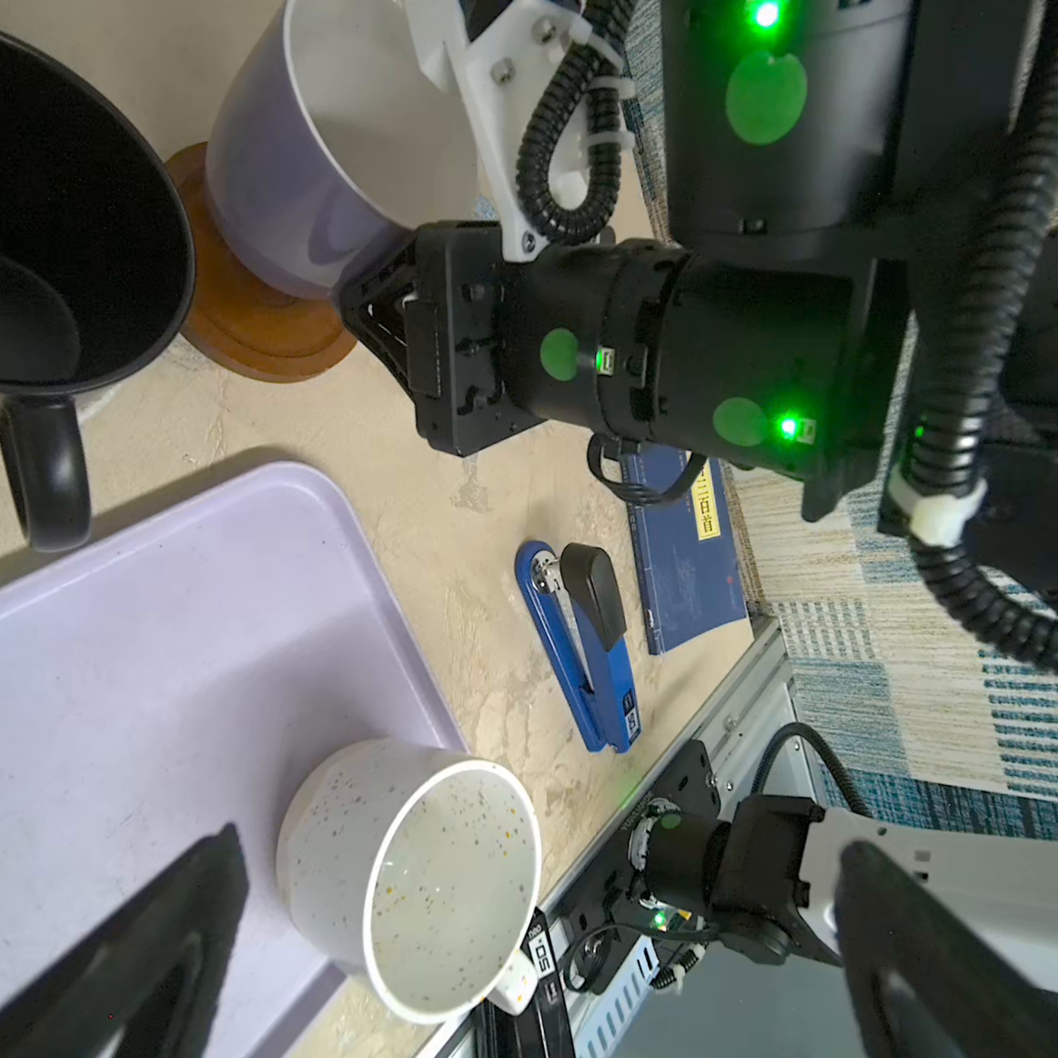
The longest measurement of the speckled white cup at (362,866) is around eleven centimetres.
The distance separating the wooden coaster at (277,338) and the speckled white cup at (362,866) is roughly twenty-two centimetres.
